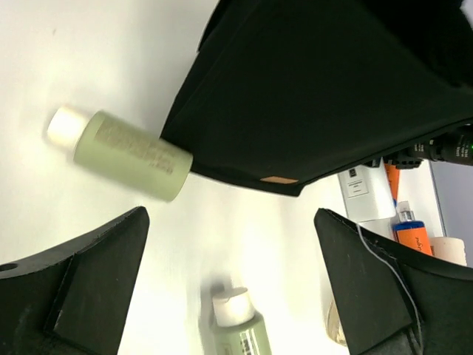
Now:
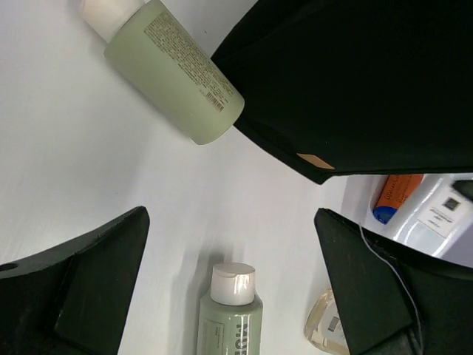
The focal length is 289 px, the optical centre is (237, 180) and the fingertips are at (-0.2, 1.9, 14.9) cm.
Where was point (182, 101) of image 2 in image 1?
[140, 176]
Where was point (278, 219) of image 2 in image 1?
[266, 238]
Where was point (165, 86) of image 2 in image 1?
[124, 170]
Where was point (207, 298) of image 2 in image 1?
[214, 326]
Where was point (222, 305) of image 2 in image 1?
[227, 327]
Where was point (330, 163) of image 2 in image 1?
[292, 178]
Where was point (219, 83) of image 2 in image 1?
[164, 153]
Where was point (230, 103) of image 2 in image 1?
[178, 164]
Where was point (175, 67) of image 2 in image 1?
[126, 154]
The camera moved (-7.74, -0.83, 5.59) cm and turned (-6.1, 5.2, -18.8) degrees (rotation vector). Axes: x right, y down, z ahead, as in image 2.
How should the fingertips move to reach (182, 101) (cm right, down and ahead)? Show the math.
In image 1: (140, 176)
Lens distortion: small
Corrected for the turn = (140, 176) rotated by (6.1, -5.2, 18.8) degrees = (121, 108)
Shift in x = 121 - 182 = -61 px
Pixels from centre = 121 - 237 = -116 px
Depth = (focal length * move right - pixels from centre * move ahead) / shift = (289 * (-7.74) - (-116) * 5.59) / (-61) = (-2236.86 - (-648.44)) / (-61) = -1588.42 / (-61) = 26.0 cm
Right of the camera = (x - centre x) * depth / focal length = (182 - 237) * 26.0 / 289 = -4.9 cm
Down from the camera = (y - centre y) * depth / focal length = (101 - 180) * 26.0 / 289 = -7.1 cm
Offset = (right, down, depth) - fingertips = (-4.9, -7.1, 26.0) - (-0.2, 1.9, 14.9) = (-4.7, -9.0, 11.1) cm
Between the fingers? no
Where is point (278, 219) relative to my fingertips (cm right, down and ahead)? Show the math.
In image 1: (266, 238)
Lens distortion: small
Corrected for the turn = (266, 238) rotated by (6.1, -5.2, 18.8) degrees = (225, 209)
Shift in x = 225 - 278 = -53 px
Pixels from centre = 225 - 237 = -12 px
Depth = (focal length * move right - pixels from centre * move ahead) / shift = (289 * (-7.74) - (-12) * 5.59) / (-53) = (-2236.86 - (-67.08)) / (-53) = -2169.78 / (-53) = 40.9 cm
Right of the camera = (x - centre x) * depth / focal length = (278 - 237) * 40.9 / 289 = 5.8 cm
Down from the camera = (y - centre y) * depth / focal length = (219 - 180) * 40.9 / 289 = 5.5 cm
Offset = (right, down, depth) - fingertips = (5.8, 5.5, 40.9) - (-0.2, 1.9, 14.9) = (6.0, 3.6, 26.0) cm
Between the fingers? no
